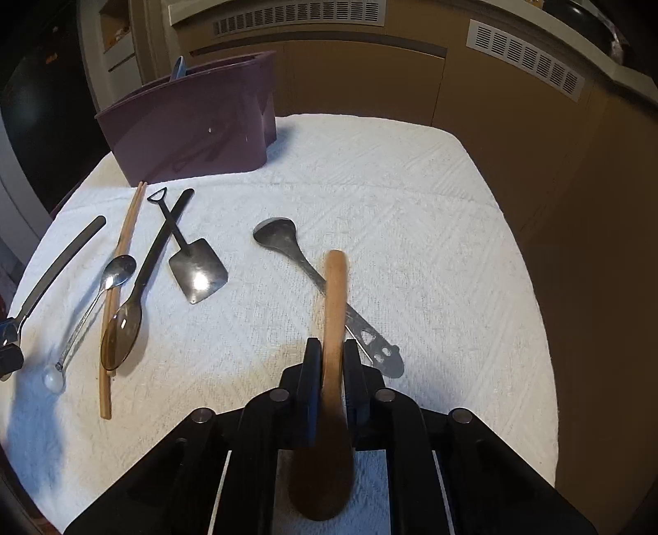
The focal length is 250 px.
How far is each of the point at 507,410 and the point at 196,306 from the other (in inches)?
7.67

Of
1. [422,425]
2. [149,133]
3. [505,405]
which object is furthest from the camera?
[149,133]

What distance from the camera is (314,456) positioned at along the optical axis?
94 mm

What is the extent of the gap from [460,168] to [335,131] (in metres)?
0.145

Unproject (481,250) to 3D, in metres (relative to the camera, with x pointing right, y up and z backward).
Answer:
(0.115, 0.022, -0.166)

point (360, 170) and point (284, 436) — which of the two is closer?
point (284, 436)

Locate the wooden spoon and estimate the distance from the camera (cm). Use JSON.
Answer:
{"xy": [334, 312], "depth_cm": 13.2}

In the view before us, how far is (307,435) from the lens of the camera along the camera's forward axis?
0.215 feet

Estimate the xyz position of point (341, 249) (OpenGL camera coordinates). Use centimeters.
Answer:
(0.7, 1.9, -16.2)

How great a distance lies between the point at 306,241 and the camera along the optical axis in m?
0.166

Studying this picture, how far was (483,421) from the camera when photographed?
10.3 centimetres

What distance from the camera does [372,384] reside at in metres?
0.089

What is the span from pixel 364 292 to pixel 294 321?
43mm

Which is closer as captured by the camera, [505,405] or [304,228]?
[505,405]

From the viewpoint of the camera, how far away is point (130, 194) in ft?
0.671

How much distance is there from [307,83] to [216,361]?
2.449 feet

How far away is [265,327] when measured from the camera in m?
0.133

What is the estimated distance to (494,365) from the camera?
0.120 metres
